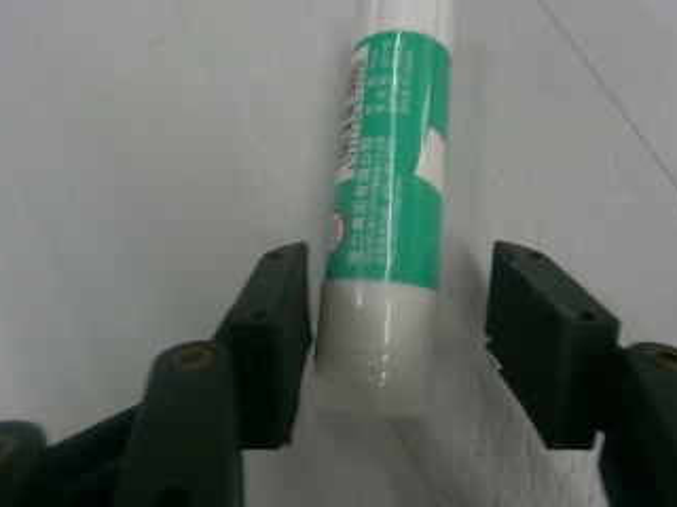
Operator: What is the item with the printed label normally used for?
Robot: It looks like a glue stick, which is normally used for sticking paper and other light materials together.
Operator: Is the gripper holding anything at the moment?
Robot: No, its jaws look open, with the glue stick lying between them but not gripped.
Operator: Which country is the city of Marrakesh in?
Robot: Marrakesh is in Morocco.
Operator: At what distance from the camera does the glue stick at 386,199 appear, in inches? Round it. Don't use digits.
Robot: Four inches.
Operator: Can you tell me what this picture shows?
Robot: A glue stick with a green label and white ends lies on a whitish surface between the dark jaws of a gripper.
